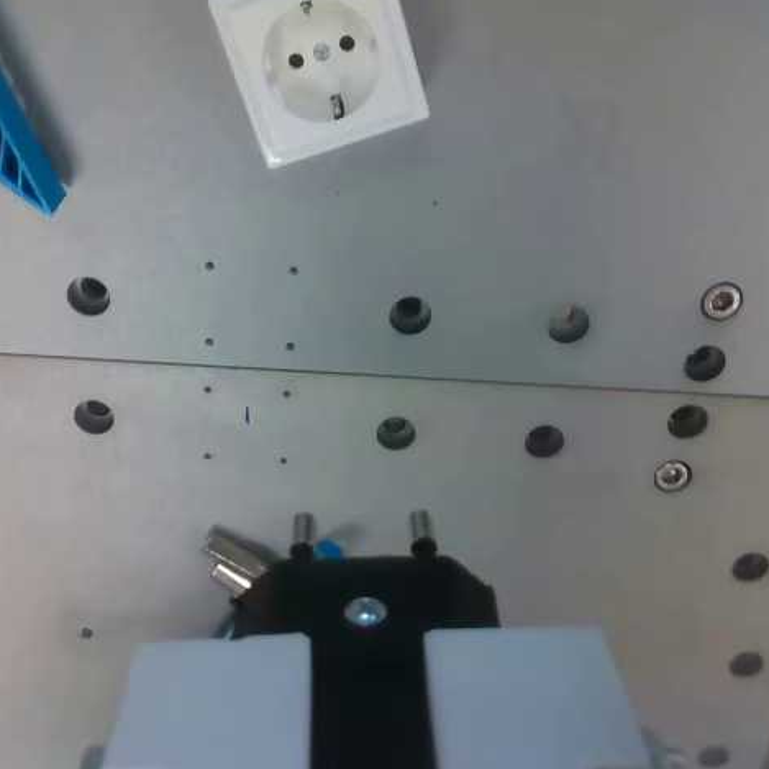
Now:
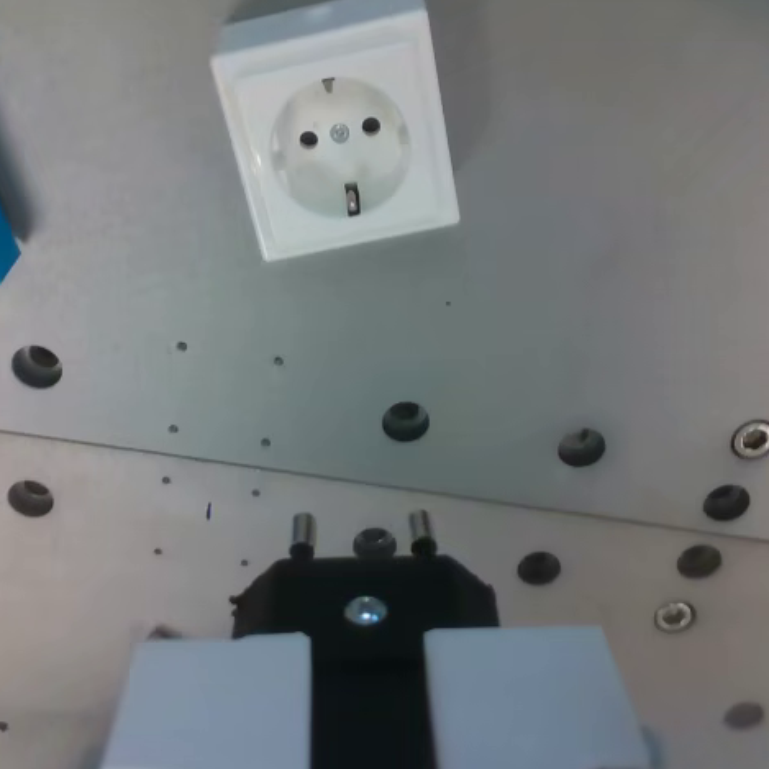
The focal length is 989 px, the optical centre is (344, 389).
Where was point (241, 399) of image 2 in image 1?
[265, 308]
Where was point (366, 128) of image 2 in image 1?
[343, 46]
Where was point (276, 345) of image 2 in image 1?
[289, 255]
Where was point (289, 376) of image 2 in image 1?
[304, 284]
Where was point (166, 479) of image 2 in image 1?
[207, 389]
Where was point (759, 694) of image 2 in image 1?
[762, 546]
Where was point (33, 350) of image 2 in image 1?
[84, 281]
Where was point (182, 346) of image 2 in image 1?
[210, 266]
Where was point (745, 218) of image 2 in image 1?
[685, 99]
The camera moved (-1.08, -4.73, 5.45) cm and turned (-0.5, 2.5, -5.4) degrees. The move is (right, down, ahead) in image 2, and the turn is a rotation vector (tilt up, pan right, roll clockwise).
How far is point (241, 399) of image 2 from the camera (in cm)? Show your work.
Match in image 1: (265, 308)
Lens distortion: small
Corrected for the turn = (265, 308) rotated by (0.5, -2.5, 5.4) degrees = (230, 290)
Disparity in y = 290 - 399 = -109 px
Pixels from centre = 290 - 389 = -99 px
Depth = (focal length · move down - pixels from centre · move ahead) / disparity = (989 · (-4.73) - (-99) · 5.45) / (-109) = (-4677.97 - (-539.55)) / (-109) = -4138.42 / (-109) = 38.0 cm
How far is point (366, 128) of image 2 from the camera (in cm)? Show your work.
Match in image 1: (343, 46)
Lens distortion: small
Corrected for the turn = (343, 46) rotated by (0.5, -2.5, 5.4) degrees = (333, 36)
Disparity in y = 36 - 128 = -92 px
Pixels from centre = 36 - 389 = -353 px
Depth = (focal length · move down - pixels from centre · move ahead) / disparity = (989 · (-4.73) - (-353) · 5.45) / (-92) = (-4677.97 - (-1923.85)) / (-92) = -2754.12 / (-92) = 29.9 cm
